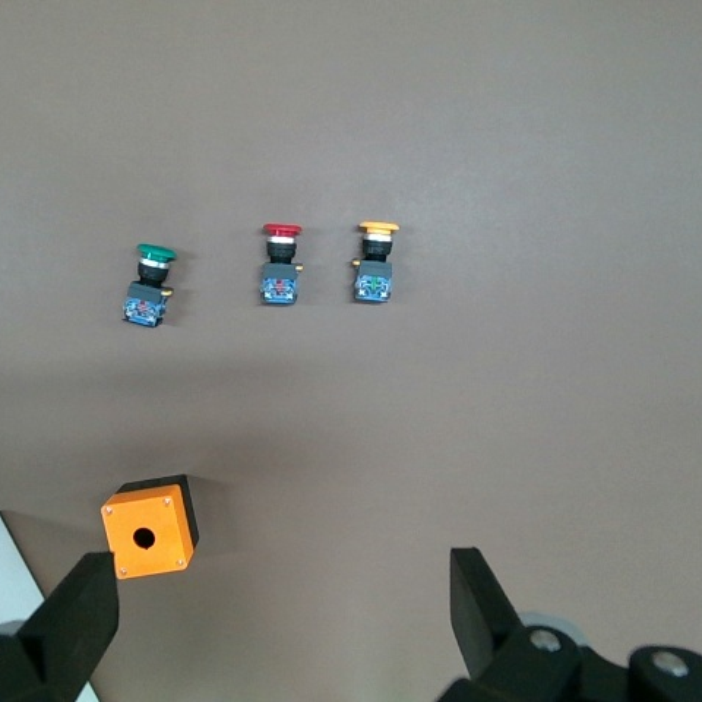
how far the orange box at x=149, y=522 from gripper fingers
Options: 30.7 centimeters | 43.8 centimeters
43.8 centimeters
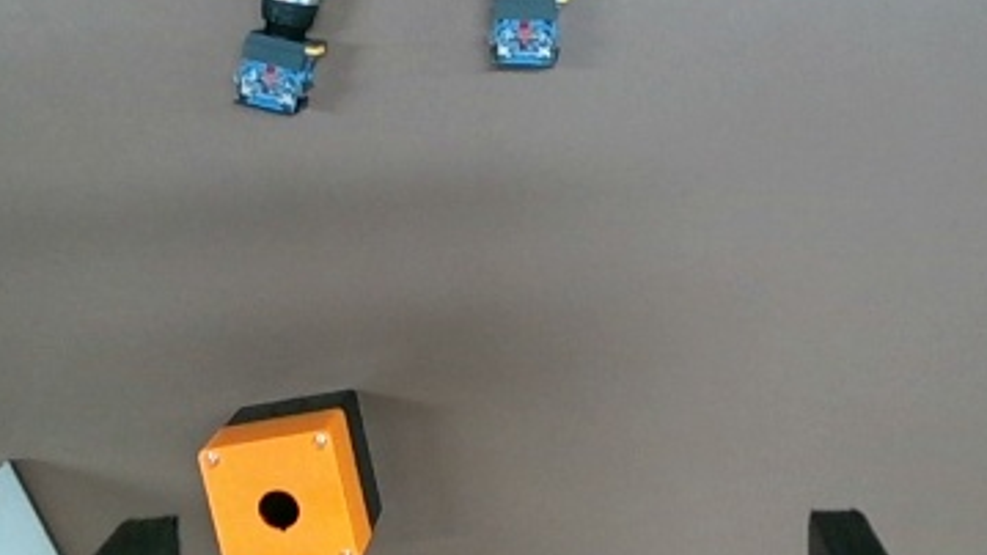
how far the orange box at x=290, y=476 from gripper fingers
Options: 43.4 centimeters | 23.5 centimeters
43.4 centimeters
